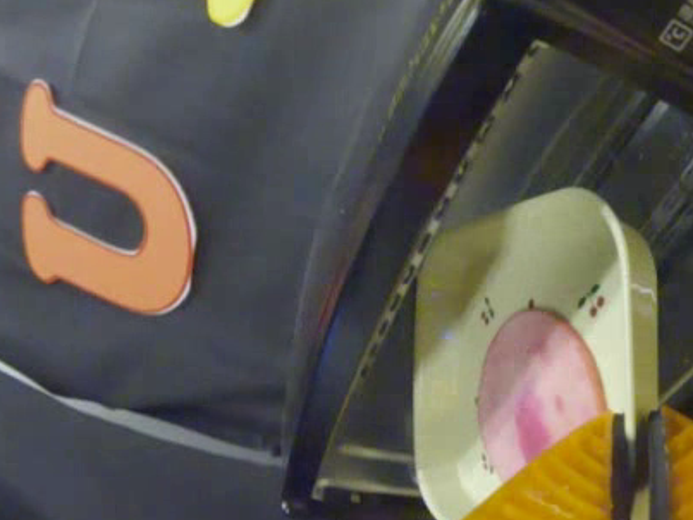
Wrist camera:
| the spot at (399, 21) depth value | 45.5 cm |
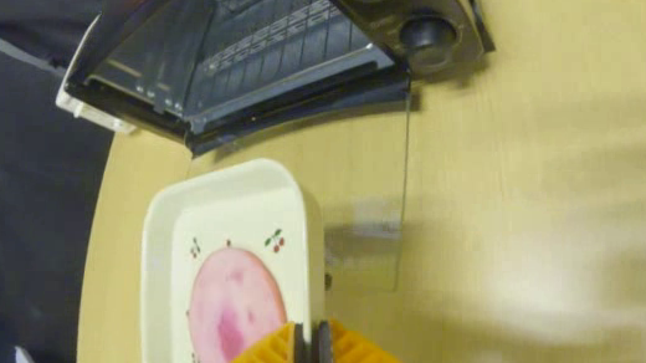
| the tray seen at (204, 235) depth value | 20.9 cm |
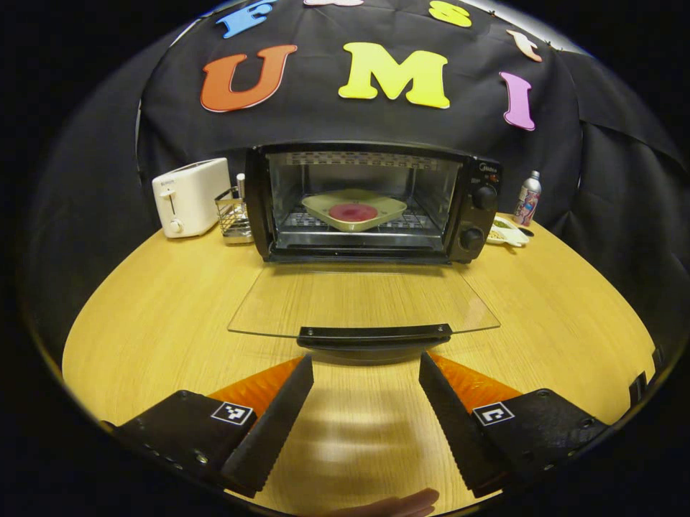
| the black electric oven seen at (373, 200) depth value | 38.6 cm |
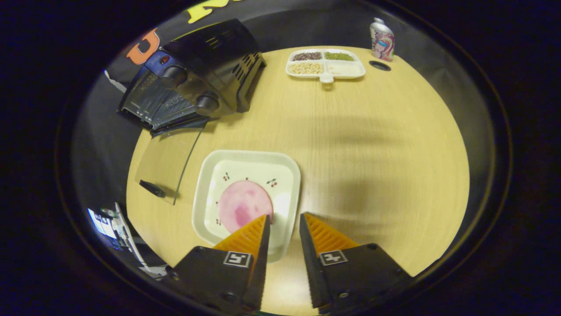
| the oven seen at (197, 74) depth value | 11.4 cm |
